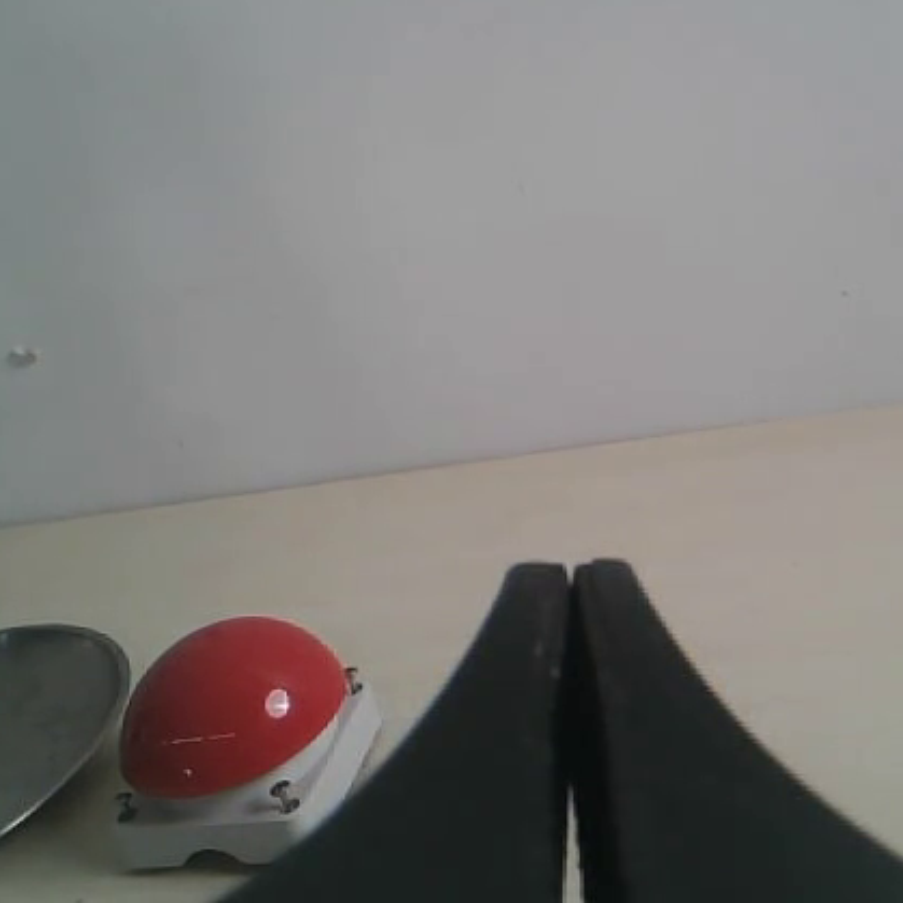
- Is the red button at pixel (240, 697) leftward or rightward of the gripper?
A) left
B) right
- A)
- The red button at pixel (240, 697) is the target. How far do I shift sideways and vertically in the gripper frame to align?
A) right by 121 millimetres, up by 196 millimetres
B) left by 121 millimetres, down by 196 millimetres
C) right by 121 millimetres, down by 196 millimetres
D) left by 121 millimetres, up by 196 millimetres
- B)
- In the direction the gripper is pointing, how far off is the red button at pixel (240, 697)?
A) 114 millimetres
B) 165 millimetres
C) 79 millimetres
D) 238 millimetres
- D)
